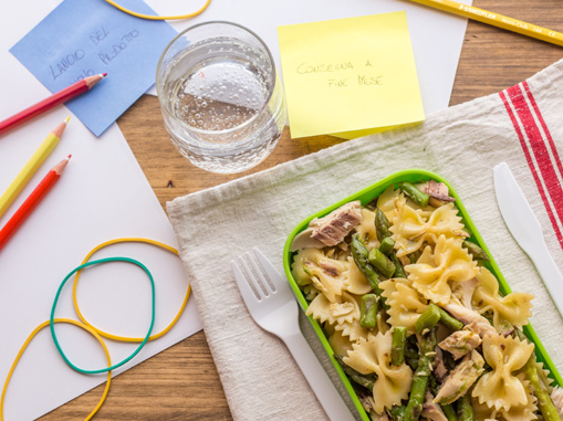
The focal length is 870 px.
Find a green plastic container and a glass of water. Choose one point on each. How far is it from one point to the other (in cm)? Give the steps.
Green plastic container: pixel (504, 288), depth ≈ 45.9 cm
Glass of water: pixel (220, 96), depth ≈ 49.3 cm
Gap across the image ≈ 19.0 cm
Depth gap = 49.3 − 45.9 = 3.4 cm
Total distance = √(gap across the image² + depth gap²) = √(19.0² + 3.4²) = 19.3 cm
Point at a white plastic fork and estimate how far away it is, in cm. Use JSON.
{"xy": [288, 329], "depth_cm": 47.9}
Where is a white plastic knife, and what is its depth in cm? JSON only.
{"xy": [556, 283], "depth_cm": 48.6}
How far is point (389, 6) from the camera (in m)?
0.520
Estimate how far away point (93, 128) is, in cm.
50.3
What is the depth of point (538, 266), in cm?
48.9
